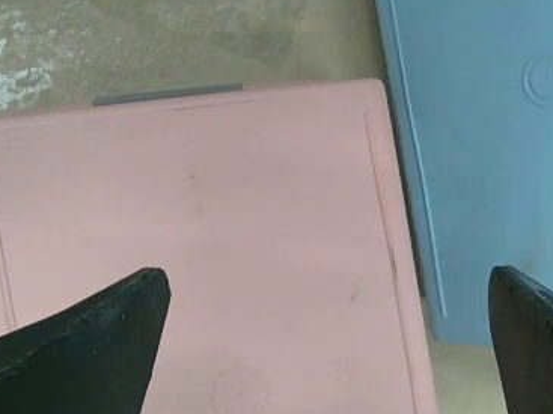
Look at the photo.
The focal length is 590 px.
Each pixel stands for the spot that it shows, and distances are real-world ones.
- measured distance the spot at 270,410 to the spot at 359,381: 44 mm.
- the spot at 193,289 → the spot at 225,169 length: 54 mm.
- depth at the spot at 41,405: 96 mm.
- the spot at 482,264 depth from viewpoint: 318 mm.
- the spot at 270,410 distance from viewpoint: 268 mm.
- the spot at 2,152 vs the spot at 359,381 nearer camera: The spot at 2,152.
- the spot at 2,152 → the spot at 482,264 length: 240 mm.
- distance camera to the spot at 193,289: 260 mm.
